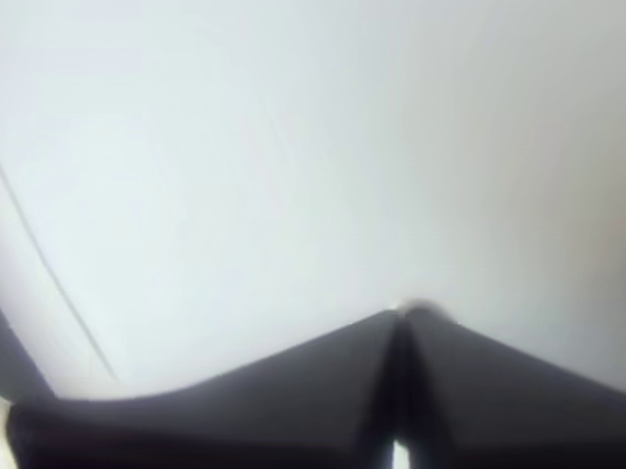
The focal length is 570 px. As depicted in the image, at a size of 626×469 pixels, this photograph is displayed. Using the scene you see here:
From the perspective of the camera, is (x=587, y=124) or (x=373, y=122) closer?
(x=587, y=124)

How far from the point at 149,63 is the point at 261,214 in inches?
10.63

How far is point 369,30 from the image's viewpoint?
568 millimetres

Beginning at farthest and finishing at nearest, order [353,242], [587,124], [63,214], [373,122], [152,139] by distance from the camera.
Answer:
[63,214], [152,139], [353,242], [373,122], [587,124]

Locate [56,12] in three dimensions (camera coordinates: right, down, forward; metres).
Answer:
(-0.439, -0.349, 0.820)

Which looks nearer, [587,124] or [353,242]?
[587,124]

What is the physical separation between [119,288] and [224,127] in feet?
1.769

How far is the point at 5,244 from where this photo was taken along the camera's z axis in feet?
4.580

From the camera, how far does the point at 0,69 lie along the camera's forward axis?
1.000 metres

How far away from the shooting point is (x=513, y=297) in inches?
25.45

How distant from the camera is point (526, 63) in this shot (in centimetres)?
50.3

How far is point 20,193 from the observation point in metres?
1.189

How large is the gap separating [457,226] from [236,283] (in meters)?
0.400

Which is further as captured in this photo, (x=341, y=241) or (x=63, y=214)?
(x=63, y=214)

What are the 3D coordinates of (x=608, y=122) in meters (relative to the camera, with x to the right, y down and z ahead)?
(0.285, -0.106, 0.488)

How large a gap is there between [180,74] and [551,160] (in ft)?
1.618

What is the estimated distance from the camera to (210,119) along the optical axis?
75.1 cm

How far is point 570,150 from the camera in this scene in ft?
1.713

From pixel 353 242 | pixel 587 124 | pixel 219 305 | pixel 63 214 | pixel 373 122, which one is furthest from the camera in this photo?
pixel 63 214

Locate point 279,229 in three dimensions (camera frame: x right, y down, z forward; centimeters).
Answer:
(-4.7, -0.6, 78.7)

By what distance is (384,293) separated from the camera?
0.748 m

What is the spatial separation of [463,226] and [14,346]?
1.670m

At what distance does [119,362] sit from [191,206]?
0.668m
